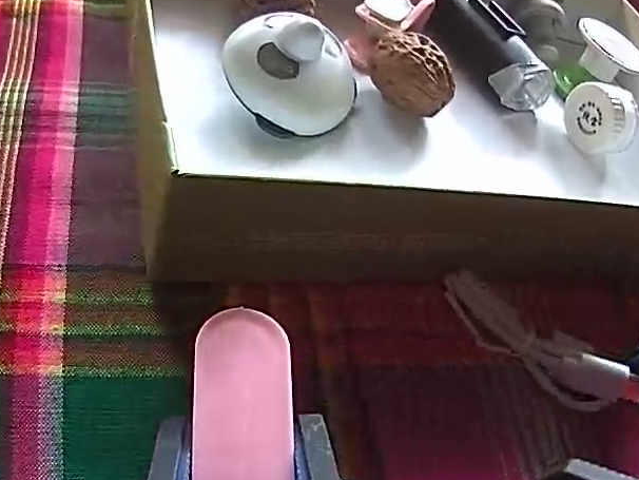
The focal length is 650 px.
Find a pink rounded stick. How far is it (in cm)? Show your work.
Location: (239, 380)
Endpoints: (191, 441), (293, 439)
Size in pixels = √((293 - 191)² + (441 - 439)²) = 102 px
Real size ≈ 1.7 cm
Depth = focal length · real size / size in pixels = 650 · 1.7 / 102 = 10.8 cm
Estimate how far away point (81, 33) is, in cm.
19.8
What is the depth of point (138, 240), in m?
0.155
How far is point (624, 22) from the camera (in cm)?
26.2
